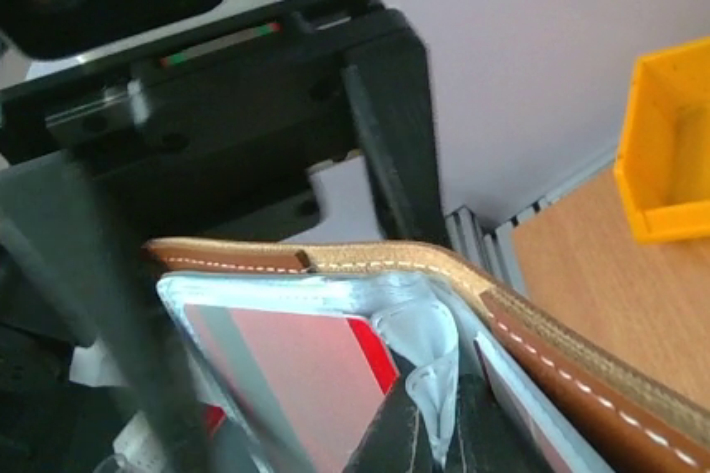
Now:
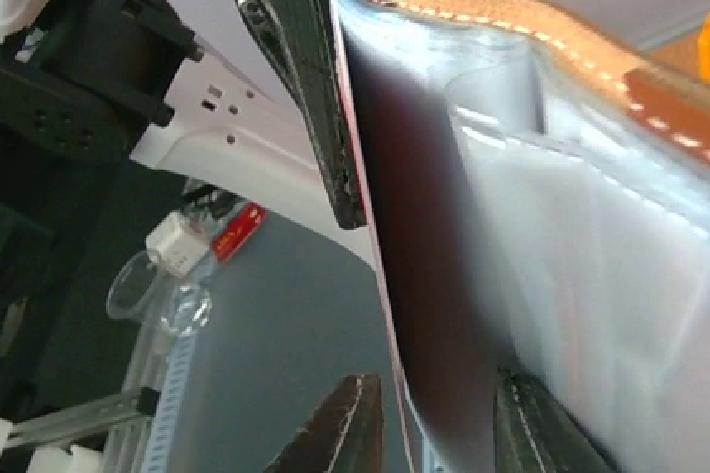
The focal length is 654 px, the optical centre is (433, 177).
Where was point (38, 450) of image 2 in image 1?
out of view
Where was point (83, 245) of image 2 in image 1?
[61, 456]
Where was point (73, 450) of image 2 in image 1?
out of view
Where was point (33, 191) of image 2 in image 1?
[8, 403]
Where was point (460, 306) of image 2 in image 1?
on the gripper
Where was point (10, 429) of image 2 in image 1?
out of view
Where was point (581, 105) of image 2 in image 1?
moved
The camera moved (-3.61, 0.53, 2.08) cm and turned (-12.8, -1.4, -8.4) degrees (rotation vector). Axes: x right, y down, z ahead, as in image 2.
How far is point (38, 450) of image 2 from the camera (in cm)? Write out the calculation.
Match in image 1: out of view, so can't triangulate
Depth by eye ≈ 82.9 cm
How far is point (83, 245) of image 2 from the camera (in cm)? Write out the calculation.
Match in image 1: (61, 456)
Lens distortion: small
Without the rotation = (61, 456) rotated by (12.8, 1.4, 8.4) degrees = (78, 243)
Disparity in x = 78 - 83 = -5 px, too small to triangulate
Depth by eye ≈ 311.7 cm
